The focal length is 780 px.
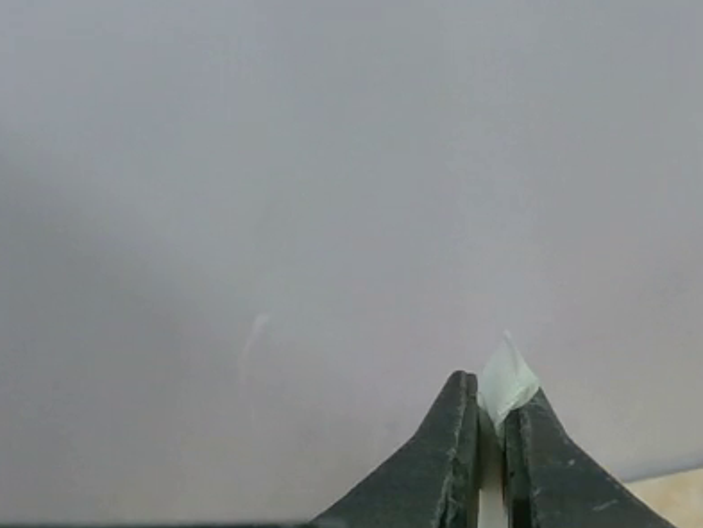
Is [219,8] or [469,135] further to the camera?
[469,135]

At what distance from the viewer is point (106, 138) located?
0.359 meters

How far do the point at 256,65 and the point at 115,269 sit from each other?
13.8 centimetres

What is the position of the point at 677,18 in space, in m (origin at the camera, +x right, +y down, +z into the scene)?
(0.142, -0.107, 0.321)

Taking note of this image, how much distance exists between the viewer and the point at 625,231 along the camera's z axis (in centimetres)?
41.0

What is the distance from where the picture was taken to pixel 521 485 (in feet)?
0.294

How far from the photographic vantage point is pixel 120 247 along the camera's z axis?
402mm

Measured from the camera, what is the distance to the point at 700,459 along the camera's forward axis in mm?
587

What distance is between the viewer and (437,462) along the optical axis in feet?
0.322

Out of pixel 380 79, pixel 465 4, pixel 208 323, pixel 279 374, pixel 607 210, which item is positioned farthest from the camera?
pixel 279 374

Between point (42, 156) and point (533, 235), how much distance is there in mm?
236

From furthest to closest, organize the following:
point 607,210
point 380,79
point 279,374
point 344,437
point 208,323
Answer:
point 344,437, point 279,374, point 208,323, point 607,210, point 380,79

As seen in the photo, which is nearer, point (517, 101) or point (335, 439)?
point (517, 101)

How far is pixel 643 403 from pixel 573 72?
0.946ft

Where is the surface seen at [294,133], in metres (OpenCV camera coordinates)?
(-0.024, -0.058, 0.359)

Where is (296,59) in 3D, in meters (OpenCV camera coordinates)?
(-0.021, -0.084, 0.333)

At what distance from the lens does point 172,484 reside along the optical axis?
0.550 meters

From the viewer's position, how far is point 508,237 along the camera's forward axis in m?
0.409

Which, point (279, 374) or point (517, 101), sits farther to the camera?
point (279, 374)

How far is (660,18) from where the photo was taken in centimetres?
32.1

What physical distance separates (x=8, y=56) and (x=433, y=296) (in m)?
0.230

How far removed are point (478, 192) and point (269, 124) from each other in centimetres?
10.6

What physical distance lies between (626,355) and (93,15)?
36.1cm
